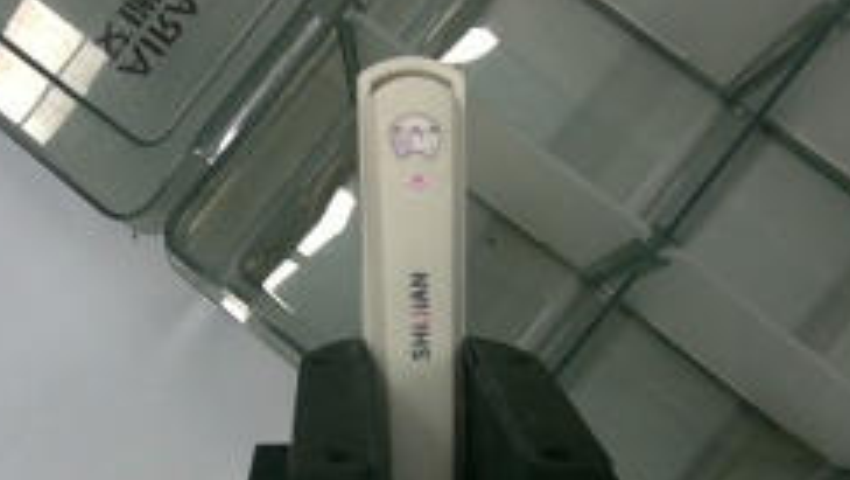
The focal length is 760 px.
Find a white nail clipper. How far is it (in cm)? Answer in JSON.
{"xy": [411, 89], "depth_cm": 9.3}
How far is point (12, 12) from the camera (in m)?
0.160
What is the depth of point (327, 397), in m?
0.083
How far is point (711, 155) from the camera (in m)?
0.159
